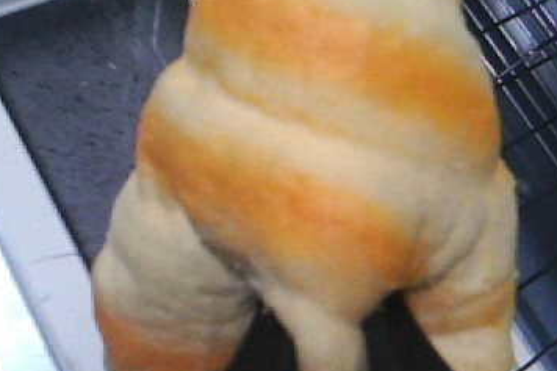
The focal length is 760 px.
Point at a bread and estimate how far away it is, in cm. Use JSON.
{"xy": [319, 172], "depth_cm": 10.4}
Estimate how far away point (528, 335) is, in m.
0.321
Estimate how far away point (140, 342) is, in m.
0.126
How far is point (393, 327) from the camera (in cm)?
9.9
